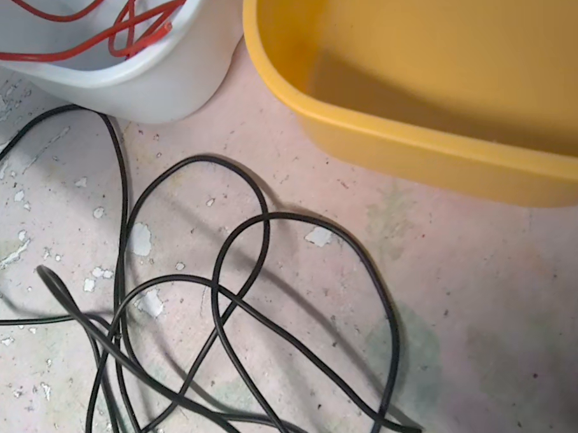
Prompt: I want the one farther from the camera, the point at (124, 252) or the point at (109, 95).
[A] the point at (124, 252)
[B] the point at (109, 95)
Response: [A] the point at (124, 252)

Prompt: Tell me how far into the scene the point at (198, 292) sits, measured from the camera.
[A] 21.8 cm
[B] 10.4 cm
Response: [A] 21.8 cm

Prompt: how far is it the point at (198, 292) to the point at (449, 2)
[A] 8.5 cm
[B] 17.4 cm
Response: [B] 17.4 cm

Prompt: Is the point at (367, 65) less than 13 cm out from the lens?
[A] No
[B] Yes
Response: [A] No

